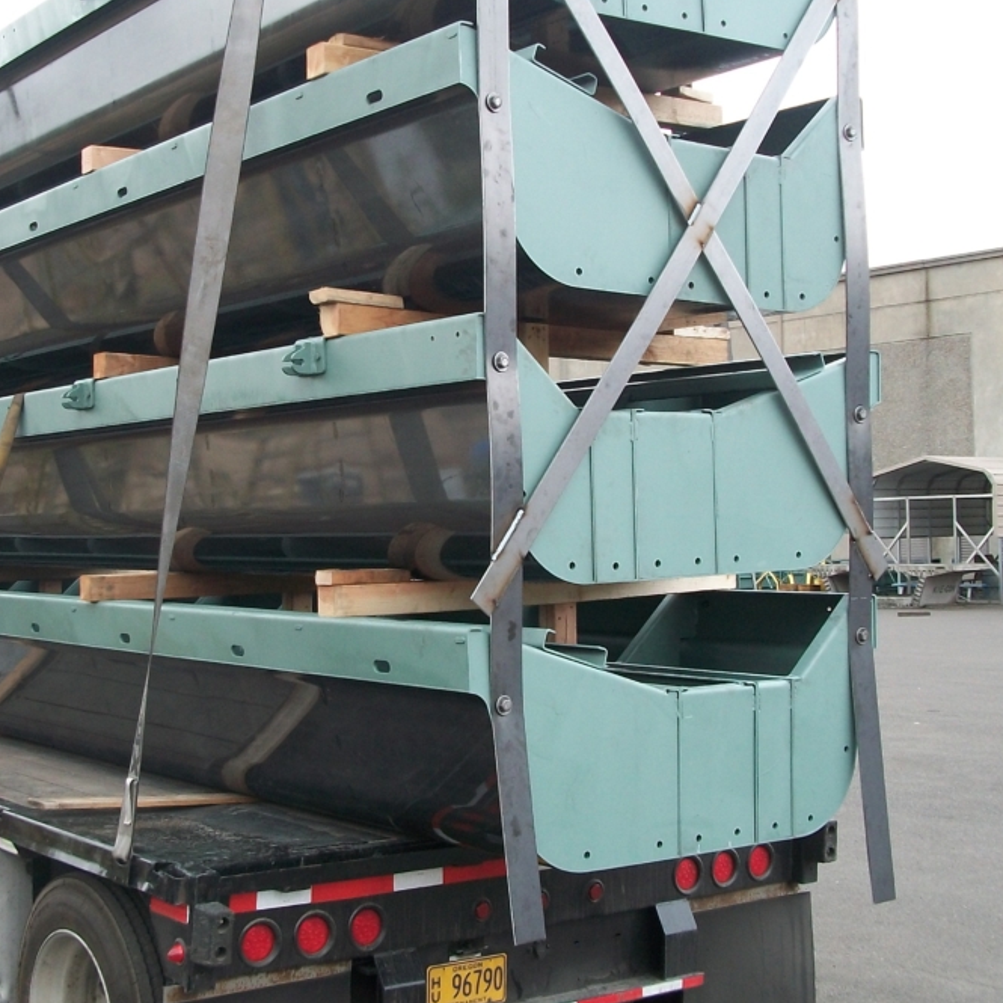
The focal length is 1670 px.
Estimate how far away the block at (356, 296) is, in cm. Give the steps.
Opposite edges: (308, 296), (402, 298)
Real size ≈ 26.8 cm
Size in pixels = √((402 − 308)² + (298 − 296)²) = 94 px
Depth = focal length × real size / size in pixels = 1670 × 26.8 / 94 = 476.1 cm
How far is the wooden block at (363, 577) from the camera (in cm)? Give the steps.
Opposite edges: (314, 578), (410, 572)
Real size ≈ 27.9 cm
Size in pixels = √((410 − 314)² + (578 − 572)²) = 96 px
Depth = focal length × real size / size in pixels = 1670 × 27.9 / 96 = 485.3 cm
